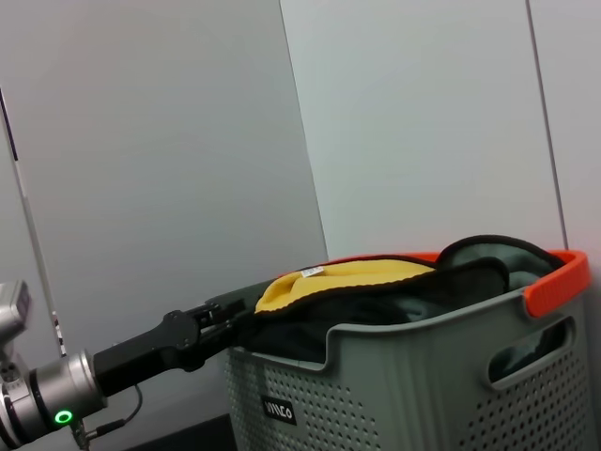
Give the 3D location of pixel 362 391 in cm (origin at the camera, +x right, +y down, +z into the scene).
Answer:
(4.0, 11.8, 41.1)

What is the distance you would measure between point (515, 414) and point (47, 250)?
0.571m

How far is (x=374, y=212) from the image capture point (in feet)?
2.527

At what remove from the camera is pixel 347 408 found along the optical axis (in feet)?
1.403

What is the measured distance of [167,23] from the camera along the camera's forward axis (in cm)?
78.6

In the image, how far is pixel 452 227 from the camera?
0.658 m

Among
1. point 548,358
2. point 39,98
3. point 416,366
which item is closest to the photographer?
point 416,366

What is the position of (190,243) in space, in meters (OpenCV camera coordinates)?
(-0.163, 0.023, 0.793)

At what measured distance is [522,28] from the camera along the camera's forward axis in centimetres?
54.0

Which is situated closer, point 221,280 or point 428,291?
point 428,291

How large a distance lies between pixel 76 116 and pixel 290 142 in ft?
0.983

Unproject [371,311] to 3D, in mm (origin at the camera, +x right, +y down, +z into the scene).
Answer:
(54, 71, 477)

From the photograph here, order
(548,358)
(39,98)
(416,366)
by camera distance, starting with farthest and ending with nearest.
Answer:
(39,98)
(548,358)
(416,366)

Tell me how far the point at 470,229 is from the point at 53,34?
567 millimetres

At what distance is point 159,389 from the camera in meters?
0.767

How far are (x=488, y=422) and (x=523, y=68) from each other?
0.330 metres

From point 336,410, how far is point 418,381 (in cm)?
8.9

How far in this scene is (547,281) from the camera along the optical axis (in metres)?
0.436

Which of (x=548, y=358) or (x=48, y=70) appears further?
(x=48, y=70)

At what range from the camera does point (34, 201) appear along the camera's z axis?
0.713m

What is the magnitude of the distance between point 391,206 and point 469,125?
6.49 inches

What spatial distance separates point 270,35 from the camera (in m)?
0.851

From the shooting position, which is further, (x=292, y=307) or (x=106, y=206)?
(x=106, y=206)
